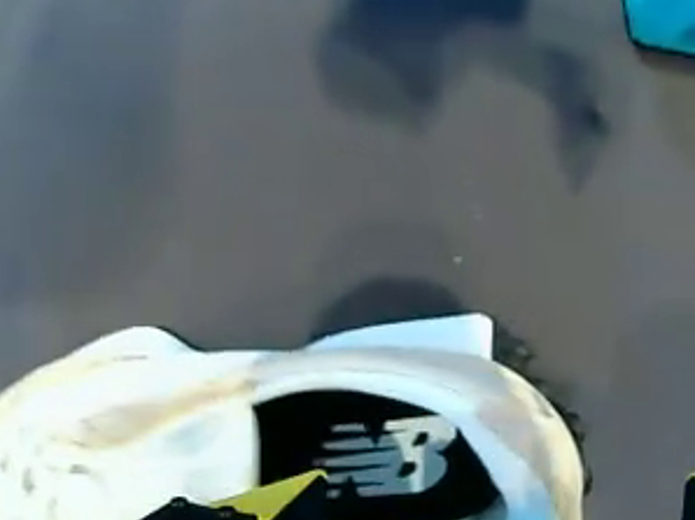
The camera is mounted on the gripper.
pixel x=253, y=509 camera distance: 3 inches
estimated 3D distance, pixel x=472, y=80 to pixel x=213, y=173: 5 inches
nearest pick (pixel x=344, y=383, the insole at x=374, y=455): pixel x=344, y=383
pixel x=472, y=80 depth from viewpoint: 9 inches
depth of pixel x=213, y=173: 9 inches
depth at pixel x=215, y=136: 9 inches
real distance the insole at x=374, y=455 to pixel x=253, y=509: 3 inches
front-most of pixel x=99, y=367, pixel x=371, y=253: pixel x=99, y=367
